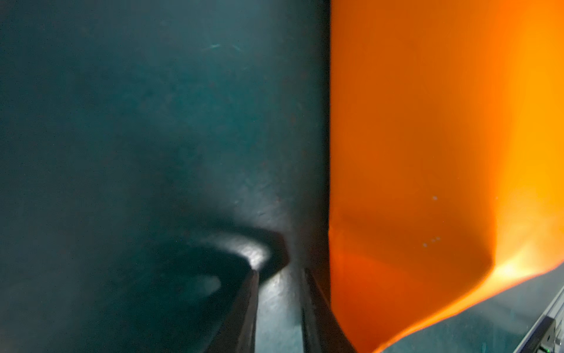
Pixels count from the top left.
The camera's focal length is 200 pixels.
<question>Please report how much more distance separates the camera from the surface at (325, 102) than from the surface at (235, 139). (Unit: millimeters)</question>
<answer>by 23mm</answer>
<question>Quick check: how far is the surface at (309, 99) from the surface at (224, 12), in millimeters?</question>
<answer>Around 55mm.</answer>
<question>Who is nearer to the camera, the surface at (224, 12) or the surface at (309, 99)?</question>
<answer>That would be the surface at (224, 12).</answer>
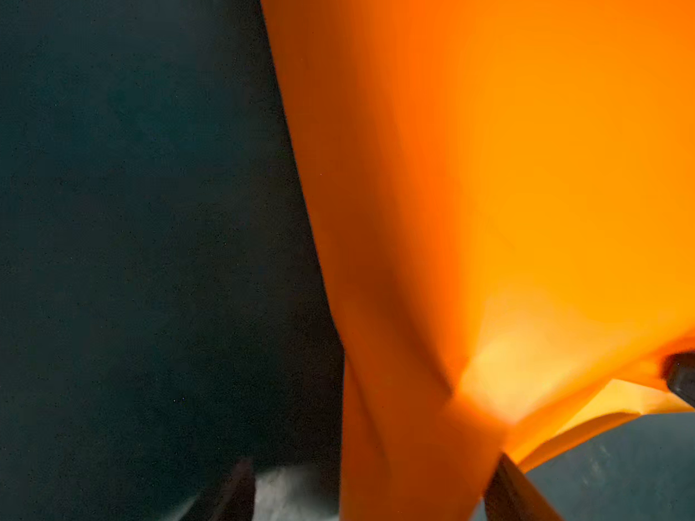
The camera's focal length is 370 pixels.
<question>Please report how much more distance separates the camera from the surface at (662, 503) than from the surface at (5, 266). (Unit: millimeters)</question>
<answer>by 92mm</answer>
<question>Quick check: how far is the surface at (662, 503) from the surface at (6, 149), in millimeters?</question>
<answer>Around 302mm.</answer>
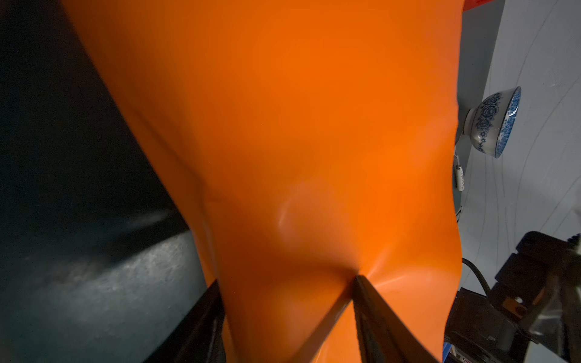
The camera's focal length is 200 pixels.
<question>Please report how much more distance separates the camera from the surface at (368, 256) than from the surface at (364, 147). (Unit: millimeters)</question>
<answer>by 22mm</answer>
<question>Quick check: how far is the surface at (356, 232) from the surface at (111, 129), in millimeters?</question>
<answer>Around 110mm.</answer>
